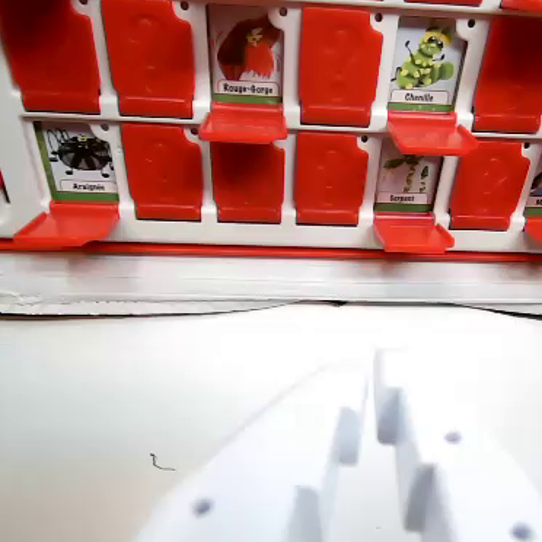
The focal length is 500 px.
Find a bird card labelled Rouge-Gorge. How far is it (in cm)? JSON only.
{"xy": [245, 35], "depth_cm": 16.9}
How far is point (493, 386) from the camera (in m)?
0.23
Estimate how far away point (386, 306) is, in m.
0.23
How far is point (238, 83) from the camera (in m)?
0.18
